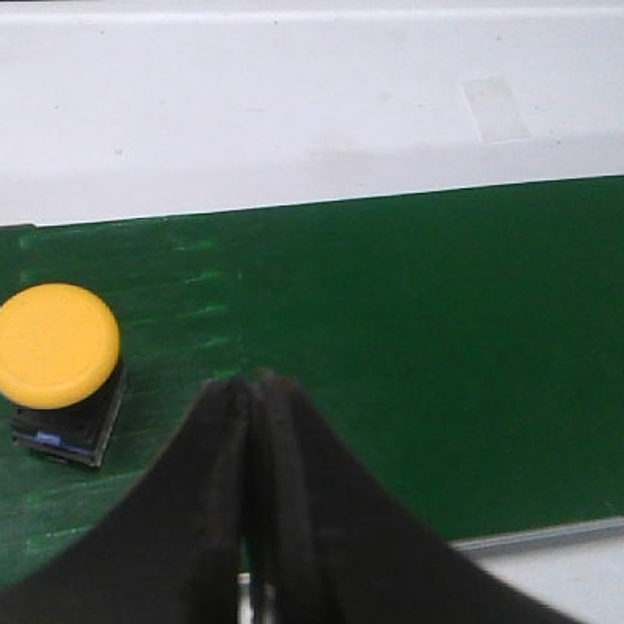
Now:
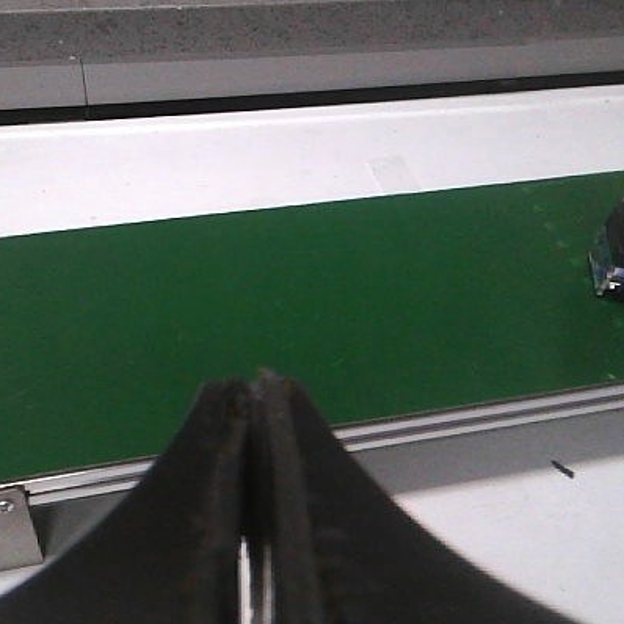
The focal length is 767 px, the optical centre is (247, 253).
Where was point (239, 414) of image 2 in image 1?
on the gripper
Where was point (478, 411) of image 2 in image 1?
[609, 523]
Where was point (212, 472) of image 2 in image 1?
on the gripper
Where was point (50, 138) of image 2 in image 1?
[64, 25]
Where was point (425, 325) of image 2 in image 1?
[548, 390]
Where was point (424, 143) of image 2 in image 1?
[532, 58]
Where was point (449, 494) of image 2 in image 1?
[537, 563]
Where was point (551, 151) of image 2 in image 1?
out of view
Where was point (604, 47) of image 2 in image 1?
out of view
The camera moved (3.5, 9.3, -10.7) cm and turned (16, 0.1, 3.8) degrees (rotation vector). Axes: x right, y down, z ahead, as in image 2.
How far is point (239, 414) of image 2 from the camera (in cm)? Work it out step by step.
In image 1: it moves with the camera, so can't triangulate
Estimated depth ≈ 10.5 cm
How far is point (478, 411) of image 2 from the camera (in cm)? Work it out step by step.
In image 1: (609, 523)
Lens distortion: small
Without the rotation = (609, 523) rotated by (-16, -0.1, -3.8) degrees = (689, 767)
Parallax in y = 767 - 411 = 356 px
Pixels from centre = 767 - 253 = 514 px
Depth = (focal length · move down - pixels from centre · move ahead) / parallax = (767 · 9.3 - 514 · (-10.7)) / 356 = (7133.1 - (-5499.8)) / 356 = 12632.9 / 356 = 35.5 cm
